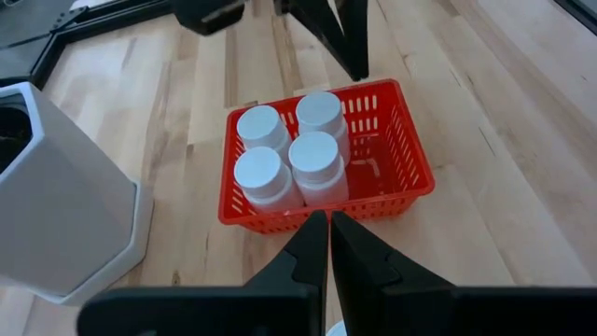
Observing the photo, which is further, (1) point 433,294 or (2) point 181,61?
(2) point 181,61

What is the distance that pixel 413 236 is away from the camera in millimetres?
259

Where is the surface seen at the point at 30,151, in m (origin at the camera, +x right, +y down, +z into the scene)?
(-0.170, -0.012, 0.187)

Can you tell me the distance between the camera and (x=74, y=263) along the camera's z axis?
244mm

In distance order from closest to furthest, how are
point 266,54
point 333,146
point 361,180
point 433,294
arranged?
point 433,294, point 333,146, point 361,180, point 266,54

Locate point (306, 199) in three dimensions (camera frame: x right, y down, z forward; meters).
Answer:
(0.004, 0.022, 0.244)

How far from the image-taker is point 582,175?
260mm

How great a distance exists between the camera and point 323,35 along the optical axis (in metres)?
0.204

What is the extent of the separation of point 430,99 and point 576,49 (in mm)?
178

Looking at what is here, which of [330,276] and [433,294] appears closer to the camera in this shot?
[433,294]

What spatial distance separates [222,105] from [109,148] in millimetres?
160

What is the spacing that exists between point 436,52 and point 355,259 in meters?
0.389

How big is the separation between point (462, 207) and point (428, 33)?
26.3cm

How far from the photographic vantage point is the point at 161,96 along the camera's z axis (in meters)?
0.440

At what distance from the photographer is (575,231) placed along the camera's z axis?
0.237 metres

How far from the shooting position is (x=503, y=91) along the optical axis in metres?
0.327

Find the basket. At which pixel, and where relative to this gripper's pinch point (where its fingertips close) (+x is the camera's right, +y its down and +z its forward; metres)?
(409, 160), offset (0.078, -0.028, 0.135)

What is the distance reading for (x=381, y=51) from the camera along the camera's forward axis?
1.320ft
